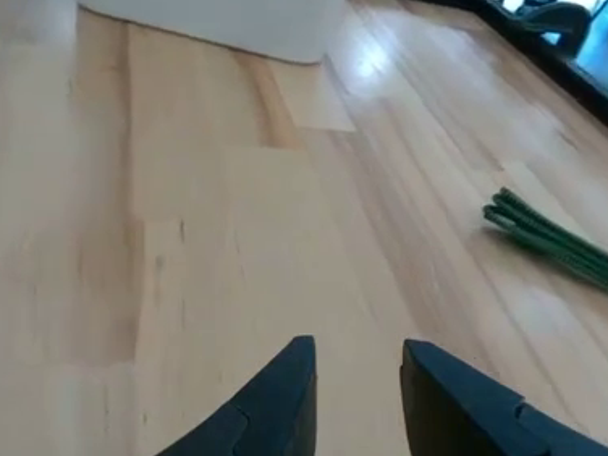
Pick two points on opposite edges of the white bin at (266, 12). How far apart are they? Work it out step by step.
Real size ≈ 15.5 cm
Edges: (114, 16), (340, 16)
Size in the image = 340 − 114 = 226 px
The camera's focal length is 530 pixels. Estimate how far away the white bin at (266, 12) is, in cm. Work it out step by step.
Depth = focal length × real size / size in the image = 530 × 15.5 / 226 = 36.3 cm
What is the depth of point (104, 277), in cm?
19.6
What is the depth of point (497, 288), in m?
0.25
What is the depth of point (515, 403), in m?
0.07
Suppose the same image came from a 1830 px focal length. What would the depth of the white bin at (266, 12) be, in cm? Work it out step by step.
Depth = focal length × real size / size in the image = 1830 × 15.5 / 226 = 125.5 cm
